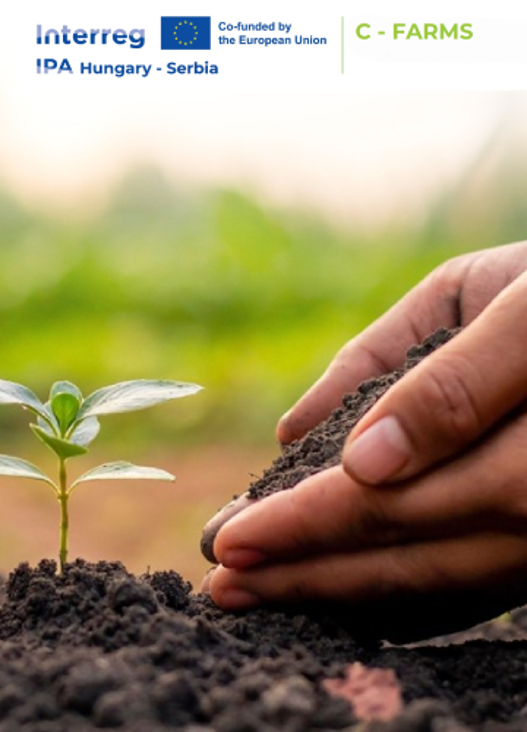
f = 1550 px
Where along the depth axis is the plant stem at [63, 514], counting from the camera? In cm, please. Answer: 38.0 centimetres
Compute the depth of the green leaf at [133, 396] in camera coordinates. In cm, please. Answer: 38.2 centimetres
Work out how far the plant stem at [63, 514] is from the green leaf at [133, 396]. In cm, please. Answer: 3.4 centimetres
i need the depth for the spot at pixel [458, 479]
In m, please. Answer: 0.345 metres
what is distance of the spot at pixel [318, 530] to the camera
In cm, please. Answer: 35.6 centimetres
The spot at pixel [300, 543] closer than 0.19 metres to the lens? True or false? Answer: False
